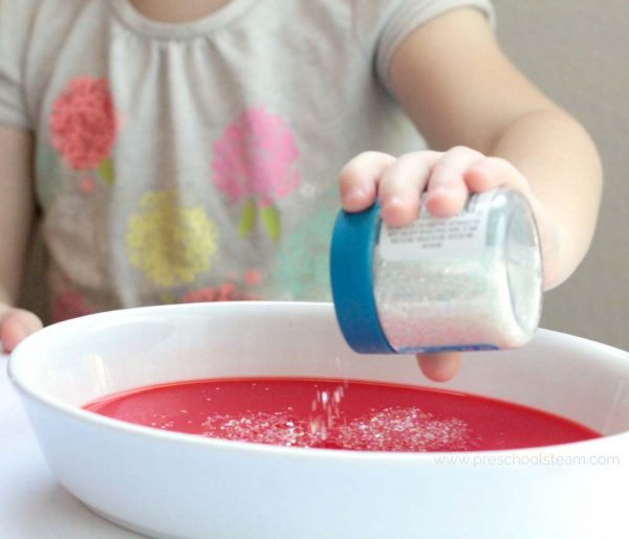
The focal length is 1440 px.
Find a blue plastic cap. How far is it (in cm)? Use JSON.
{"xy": [356, 281], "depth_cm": 53.0}
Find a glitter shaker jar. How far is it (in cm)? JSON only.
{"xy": [439, 278], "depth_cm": 52.0}
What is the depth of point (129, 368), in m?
0.658
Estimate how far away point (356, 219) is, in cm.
54.5
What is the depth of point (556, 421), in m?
0.619
